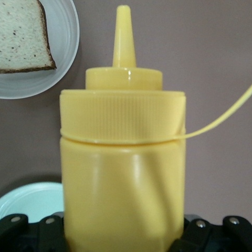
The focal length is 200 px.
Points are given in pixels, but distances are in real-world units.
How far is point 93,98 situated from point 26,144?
30.0cm

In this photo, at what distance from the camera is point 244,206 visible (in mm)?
398

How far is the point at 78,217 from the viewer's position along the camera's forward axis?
3.49 inches

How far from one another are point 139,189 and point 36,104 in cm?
29.3

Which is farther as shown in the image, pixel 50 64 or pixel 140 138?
pixel 50 64

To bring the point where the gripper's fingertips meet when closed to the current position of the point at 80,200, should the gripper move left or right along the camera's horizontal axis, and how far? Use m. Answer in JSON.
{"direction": "left", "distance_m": 0.021}

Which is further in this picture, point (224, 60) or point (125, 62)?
point (224, 60)

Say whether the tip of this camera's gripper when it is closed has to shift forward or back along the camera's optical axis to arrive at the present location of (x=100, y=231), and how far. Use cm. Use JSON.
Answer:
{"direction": "back", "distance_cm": 7.9}

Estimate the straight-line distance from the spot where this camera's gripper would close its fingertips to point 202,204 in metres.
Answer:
0.283

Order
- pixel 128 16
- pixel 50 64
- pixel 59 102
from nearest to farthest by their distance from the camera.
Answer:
pixel 128 16 < pixel 50 64 < pixel 59 102

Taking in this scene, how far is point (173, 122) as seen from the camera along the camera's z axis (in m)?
0.086

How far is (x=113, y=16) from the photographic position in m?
0.324

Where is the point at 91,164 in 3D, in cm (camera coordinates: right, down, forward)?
(-1.3, 1.5, 8.1)

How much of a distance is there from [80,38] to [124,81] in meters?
0.274

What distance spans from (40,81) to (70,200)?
266mm

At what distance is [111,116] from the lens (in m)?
0.076

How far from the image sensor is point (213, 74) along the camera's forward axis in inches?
13.94

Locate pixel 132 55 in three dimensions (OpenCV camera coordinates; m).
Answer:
(0.003, -0.034, 0.098)

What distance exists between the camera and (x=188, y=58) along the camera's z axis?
346 millimetres

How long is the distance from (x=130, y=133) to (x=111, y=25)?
298 millimetres

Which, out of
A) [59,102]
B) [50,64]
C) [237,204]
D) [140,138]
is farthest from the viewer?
[237,204]

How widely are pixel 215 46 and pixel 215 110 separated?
114 mm

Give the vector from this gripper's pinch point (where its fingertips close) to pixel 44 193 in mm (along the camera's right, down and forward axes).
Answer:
(-132, 47, 168)

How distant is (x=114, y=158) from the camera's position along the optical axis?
78 mm

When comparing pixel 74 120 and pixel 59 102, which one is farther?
pixel 59 102

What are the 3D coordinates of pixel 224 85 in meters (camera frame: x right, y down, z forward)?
(0.182, -0.075, 0.359)

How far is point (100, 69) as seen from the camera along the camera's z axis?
0.285 feet
